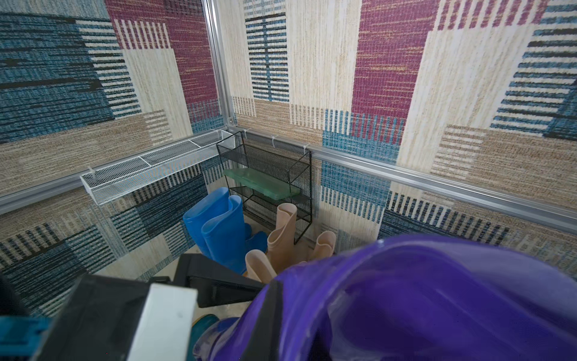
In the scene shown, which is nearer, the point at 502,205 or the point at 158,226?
the point at 502,205

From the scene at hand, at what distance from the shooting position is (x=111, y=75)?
530mm

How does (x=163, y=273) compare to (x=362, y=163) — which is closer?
(x=362, y=163)

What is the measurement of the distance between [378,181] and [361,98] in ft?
0.73

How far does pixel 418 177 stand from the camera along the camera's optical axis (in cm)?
48.8

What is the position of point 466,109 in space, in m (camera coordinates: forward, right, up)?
(0.397, 0.357, 0.126)

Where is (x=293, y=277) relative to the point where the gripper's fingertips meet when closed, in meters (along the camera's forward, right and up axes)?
(0.001, 0.003, 0.007)

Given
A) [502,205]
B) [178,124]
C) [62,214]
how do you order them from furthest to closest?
[178,124] > [62,214] > [502,205]

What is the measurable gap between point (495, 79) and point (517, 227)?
0.30 meters

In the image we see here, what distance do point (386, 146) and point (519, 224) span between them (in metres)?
0.30

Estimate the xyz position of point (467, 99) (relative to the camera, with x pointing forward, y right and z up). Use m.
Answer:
(0.390, 0.351, 0.142)

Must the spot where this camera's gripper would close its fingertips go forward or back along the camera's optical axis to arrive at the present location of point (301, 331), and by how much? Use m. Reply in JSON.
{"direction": "back", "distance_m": 0.030}

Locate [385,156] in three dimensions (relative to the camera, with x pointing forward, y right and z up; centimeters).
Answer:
(53.7, 26.7, 5.6)

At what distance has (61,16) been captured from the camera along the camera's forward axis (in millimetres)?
439

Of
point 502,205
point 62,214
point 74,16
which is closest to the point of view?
point 502,205

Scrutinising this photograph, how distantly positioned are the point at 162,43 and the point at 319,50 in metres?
0.46

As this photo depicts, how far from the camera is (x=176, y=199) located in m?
0.77

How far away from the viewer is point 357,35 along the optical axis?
1.488ft

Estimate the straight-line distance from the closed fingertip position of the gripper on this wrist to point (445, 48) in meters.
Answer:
0.50

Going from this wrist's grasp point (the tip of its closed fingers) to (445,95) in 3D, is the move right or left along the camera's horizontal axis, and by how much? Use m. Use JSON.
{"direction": "right", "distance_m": 0.323}

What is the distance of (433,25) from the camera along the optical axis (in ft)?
1.23

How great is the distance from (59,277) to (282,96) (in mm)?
800

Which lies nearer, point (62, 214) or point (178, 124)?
point (62, 214)

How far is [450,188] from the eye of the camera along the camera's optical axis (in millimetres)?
454

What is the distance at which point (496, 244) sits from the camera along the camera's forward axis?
46.9 cm

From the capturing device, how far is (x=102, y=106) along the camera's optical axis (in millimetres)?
534

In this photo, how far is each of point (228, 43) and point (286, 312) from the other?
0.81 meters
